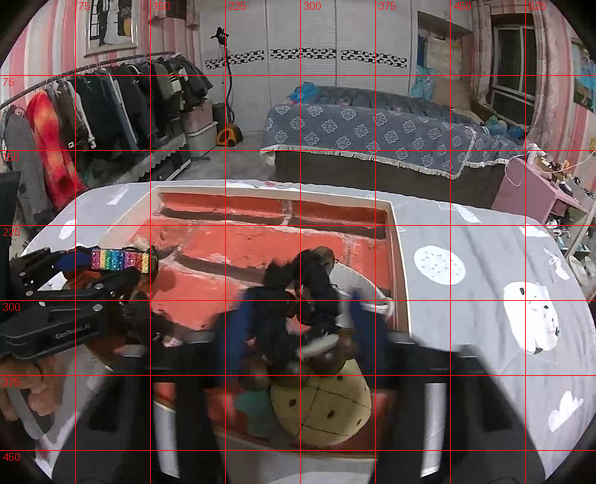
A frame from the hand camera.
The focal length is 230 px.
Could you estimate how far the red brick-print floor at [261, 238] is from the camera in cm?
That's 25 cm.
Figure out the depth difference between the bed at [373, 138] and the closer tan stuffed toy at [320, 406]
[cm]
I'd say 107 cm.
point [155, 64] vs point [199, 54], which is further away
It's point [199, 54].
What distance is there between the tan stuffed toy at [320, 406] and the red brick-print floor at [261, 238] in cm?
Just about 18 cm.
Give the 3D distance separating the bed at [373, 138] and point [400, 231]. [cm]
roughly 110 cm
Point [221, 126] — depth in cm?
It's about 275 cm away.
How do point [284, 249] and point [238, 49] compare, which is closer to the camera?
Point [284, 249] is the nearer one.
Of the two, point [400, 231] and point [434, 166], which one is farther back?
I think point [434, 166].
